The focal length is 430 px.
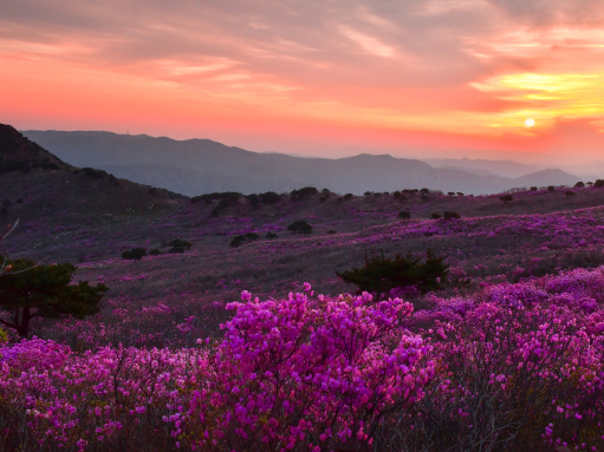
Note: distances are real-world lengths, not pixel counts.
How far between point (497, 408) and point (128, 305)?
1889cm

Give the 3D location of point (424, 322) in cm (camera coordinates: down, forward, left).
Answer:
(228, 997, -289)

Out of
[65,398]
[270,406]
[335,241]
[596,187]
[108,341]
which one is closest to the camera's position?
[270,406]

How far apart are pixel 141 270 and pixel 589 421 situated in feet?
110

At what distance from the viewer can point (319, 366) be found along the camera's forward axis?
11.6 feet

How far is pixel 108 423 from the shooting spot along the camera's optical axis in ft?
14.0

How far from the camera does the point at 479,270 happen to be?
18406mm

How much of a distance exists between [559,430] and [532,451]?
48cm

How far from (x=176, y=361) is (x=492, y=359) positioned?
4.08 m

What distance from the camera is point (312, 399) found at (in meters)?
3.44

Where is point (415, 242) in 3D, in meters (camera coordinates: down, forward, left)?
(1.10, 28.05, -7.51)

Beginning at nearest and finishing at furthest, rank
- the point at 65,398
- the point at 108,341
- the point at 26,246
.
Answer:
the point at 65,398
the point at 108,341
the point at 26,246

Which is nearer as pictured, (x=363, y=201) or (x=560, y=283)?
(x=560, y=283)

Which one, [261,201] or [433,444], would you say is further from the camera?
[261,201]

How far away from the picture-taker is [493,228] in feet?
95.9

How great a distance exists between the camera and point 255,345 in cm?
347

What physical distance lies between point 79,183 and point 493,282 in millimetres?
74286

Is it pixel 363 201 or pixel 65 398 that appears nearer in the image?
pixel 65 398

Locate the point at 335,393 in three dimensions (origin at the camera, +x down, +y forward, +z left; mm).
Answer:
(1272, 3239, -253)

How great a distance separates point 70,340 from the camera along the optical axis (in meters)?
11.7

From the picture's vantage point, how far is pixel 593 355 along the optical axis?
5399 mm

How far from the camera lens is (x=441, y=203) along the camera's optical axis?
2115 inches

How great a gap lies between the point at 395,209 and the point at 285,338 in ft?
172
